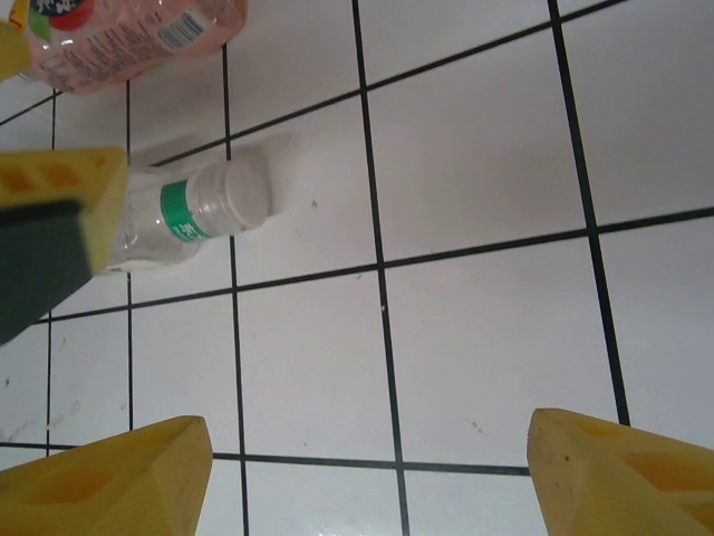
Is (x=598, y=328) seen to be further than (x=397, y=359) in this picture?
No

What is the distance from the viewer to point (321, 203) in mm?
252

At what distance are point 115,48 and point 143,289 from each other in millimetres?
163

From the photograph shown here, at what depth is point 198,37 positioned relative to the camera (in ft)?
0.887

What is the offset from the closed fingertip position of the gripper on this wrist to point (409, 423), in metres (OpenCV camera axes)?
(0.024, 0.040, 0.123)

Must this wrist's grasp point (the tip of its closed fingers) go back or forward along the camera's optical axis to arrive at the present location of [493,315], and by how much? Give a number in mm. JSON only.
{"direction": "forward", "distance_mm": 110}

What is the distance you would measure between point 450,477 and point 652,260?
129mm

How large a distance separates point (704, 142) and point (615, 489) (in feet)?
0.563

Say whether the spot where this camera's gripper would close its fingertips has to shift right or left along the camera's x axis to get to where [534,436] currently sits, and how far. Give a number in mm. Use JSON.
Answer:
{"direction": "right", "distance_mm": 34}

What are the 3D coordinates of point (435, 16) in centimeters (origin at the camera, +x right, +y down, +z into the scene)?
(4.2, -13.5, 23.1)

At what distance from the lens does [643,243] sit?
179mm

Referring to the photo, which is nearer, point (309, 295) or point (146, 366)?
point (309, 295)

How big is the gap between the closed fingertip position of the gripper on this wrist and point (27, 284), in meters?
0.103

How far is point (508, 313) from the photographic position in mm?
201

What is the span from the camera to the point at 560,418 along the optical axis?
0.082 metres

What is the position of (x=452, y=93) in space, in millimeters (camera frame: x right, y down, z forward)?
(49, -91, 223)

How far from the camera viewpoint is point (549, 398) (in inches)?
7.47

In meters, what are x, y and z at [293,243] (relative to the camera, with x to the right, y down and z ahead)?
(-0.037, -0.017, 0.258)

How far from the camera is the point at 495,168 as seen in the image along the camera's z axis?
20.9cm

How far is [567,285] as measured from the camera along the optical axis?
7.51 inches

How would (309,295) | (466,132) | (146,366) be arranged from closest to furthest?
1. (466,132)
2. (309,295)
3. (146,366)

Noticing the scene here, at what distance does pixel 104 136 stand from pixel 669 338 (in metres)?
0.396

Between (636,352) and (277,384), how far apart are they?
0.589ft

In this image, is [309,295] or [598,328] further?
[309,295]

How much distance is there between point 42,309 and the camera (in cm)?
13.5

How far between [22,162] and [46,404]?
0.315 m

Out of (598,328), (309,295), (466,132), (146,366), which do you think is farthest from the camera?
(146,366)
